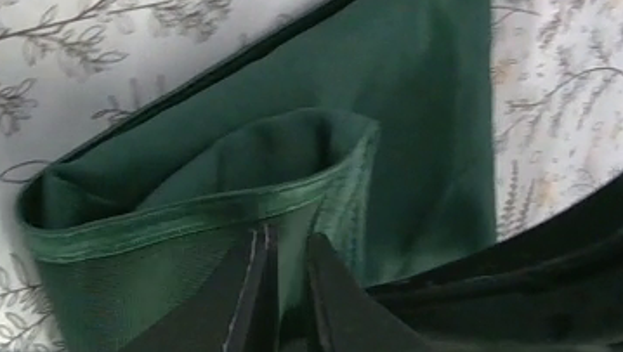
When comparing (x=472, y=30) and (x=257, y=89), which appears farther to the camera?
(x=472, y=30)

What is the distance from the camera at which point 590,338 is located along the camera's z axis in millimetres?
184

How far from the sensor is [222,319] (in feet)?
0.316

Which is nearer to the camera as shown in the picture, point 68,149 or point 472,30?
point 68,149

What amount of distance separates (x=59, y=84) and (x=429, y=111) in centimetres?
12.2

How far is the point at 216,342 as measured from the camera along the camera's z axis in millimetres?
88

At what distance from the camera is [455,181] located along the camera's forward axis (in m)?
0.252

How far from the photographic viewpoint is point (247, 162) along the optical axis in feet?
0.584

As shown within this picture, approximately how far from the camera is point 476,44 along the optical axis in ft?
0.782

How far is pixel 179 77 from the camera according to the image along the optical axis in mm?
173

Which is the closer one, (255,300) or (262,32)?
(255,300)

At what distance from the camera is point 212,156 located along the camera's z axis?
0.568ft

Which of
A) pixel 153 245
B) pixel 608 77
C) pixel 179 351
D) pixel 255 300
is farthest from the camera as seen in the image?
pixel 608 77

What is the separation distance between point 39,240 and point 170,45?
2.01 inches

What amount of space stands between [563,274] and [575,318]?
0.047ft

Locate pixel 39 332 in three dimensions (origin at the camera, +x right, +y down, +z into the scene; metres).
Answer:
(-0.062, 0.035, 0.169)

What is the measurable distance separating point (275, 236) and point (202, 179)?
32mm

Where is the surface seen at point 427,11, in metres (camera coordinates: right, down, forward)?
(0.034, -0.048, 0.217)

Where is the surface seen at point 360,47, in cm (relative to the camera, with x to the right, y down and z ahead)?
(1.3, -3.5, 20.3)

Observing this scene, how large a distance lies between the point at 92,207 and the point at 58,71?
0.030 metres

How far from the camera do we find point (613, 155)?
0.422m

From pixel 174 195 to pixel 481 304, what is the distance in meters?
0.091

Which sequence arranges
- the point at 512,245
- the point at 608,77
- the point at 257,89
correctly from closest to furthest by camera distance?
the point at 257,89 < the point at 512,245 < the point at 608,77
